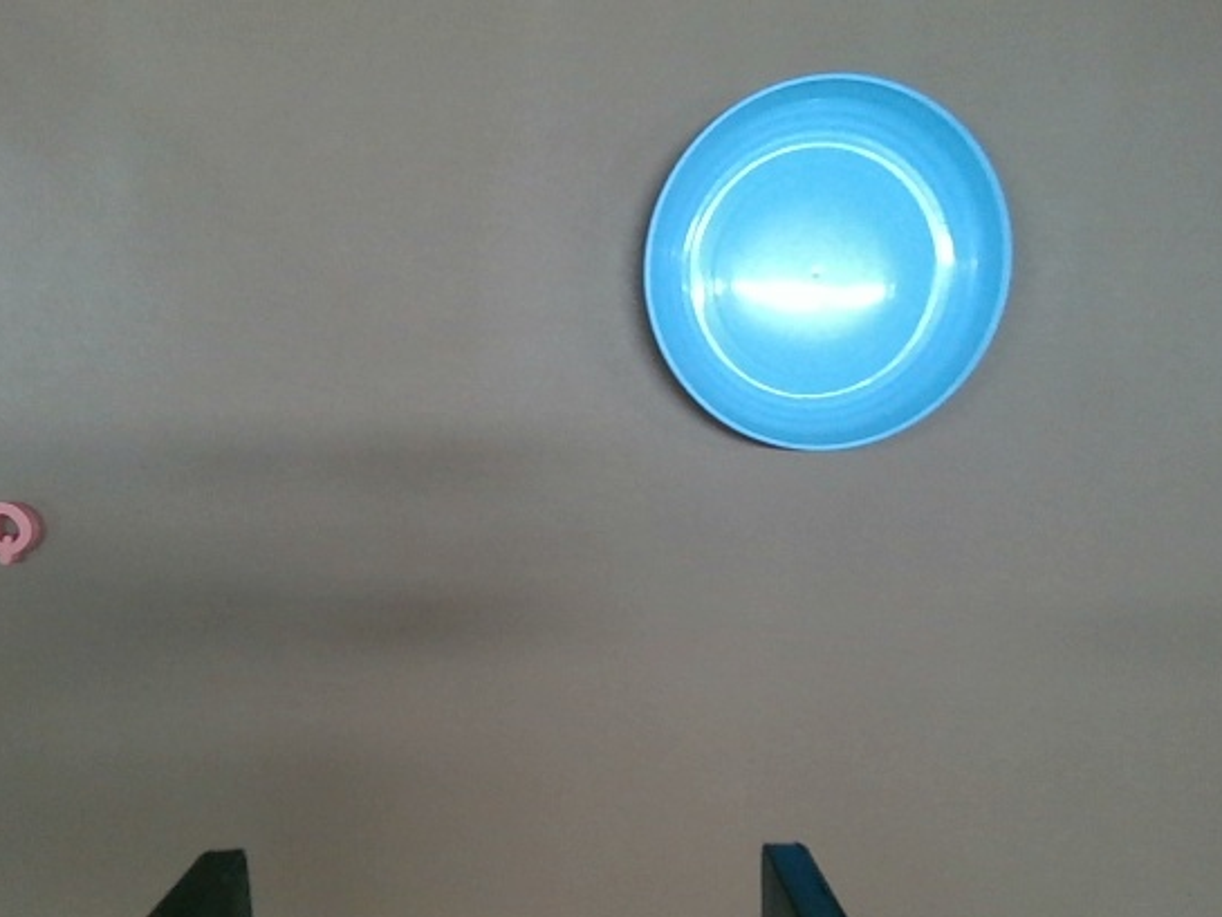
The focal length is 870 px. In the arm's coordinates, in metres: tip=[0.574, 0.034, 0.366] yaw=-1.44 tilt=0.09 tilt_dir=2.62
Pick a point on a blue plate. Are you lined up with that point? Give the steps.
Blue plate: pixel (832, 245)
Going straight down, the gripper lands at: (573, 528)
Offset right in the picture: about 0.147 m
Offset up in the picture: about 0.160 m
Picture right, in the arm's axes = (cos(yaw), sin(yaw)) = (cos(-1.44), sin(-1.44)) = (0.130, -0.991)
Picture up, in the arm's axes = (-sin(yaw), cos(yaw)) = (0.991, 0.130)
Move = offset right * picture right + offset up * picture up = 0.147 * (0.130, -0.991) + 0.160 * (0.991, 0.130) = (0.178, -0.125) m
Goal = tip + move = (0.574, 0.034) + (0.178, -0.125) = (0.752, -0.091) m
Distance to move = sqrt(0.178^2 + (-0.125)^2) = 0.218 m
Lined up (within 0.02 m)? 0.218 >= 0.02, so no
